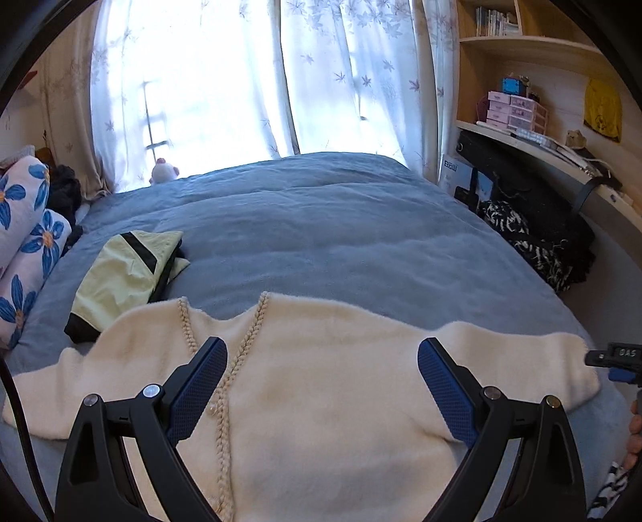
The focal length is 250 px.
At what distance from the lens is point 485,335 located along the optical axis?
31.4cm

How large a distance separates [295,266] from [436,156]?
108.5 centimetres

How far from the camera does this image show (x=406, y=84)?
0.848 meters

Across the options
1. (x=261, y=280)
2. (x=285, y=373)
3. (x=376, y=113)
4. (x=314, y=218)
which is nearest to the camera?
(x=285, y=373)

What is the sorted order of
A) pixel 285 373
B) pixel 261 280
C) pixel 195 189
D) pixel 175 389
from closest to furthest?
pixel 175 389
pixel 285 373
pixel 261 280
pixel 195 189

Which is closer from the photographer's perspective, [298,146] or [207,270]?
[207,270]

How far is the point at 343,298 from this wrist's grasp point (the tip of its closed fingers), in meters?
0.288

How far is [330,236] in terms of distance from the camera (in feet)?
1.843

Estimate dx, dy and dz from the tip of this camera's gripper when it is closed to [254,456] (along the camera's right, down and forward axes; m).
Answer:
(-0.072, 0.172, 0.083)

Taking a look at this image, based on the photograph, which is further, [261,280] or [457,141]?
[457,141]

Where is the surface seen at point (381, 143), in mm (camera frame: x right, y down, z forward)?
(323, -669, 1134)

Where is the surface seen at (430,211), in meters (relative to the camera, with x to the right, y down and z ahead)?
(0.316, -0.173, 0.642)

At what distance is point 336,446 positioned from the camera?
224 millimetres

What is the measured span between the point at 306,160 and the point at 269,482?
107.8 centimetres

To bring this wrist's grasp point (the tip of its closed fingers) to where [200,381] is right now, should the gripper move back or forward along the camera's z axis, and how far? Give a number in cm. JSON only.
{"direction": "back", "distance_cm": 5.0}

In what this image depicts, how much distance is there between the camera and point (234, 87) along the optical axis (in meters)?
0.845

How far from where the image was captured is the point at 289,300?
393 millimetres

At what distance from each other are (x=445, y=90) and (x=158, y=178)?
1560 mm

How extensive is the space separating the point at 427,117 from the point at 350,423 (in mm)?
1260

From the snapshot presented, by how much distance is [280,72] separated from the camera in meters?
0.806

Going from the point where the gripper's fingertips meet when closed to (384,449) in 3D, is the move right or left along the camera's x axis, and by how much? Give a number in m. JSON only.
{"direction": "right", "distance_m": 0.073}

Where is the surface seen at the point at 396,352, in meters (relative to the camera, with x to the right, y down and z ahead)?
(0.107, 0.112, 0.321)

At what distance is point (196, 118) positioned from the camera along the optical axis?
0.926 meters

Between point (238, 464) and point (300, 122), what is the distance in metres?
1.211

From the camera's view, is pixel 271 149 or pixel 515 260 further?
pixel 271 149

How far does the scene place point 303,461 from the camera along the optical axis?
0.693ft

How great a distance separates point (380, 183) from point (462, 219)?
1.014ft
